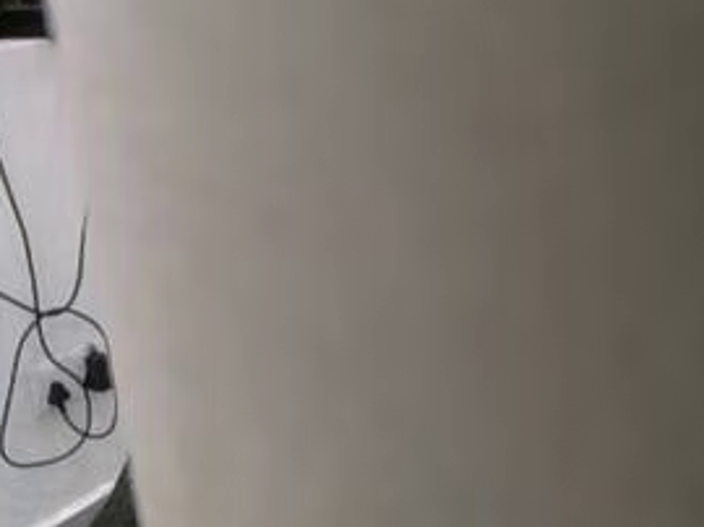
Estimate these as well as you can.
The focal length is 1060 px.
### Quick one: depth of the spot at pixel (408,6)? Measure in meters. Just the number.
0.05

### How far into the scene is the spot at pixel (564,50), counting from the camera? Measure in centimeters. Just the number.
4

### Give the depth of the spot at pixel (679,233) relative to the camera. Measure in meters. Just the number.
0.05

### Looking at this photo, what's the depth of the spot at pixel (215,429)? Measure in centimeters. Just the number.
6

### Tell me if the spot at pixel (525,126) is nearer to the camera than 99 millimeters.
yes

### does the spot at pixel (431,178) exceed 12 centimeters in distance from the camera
no

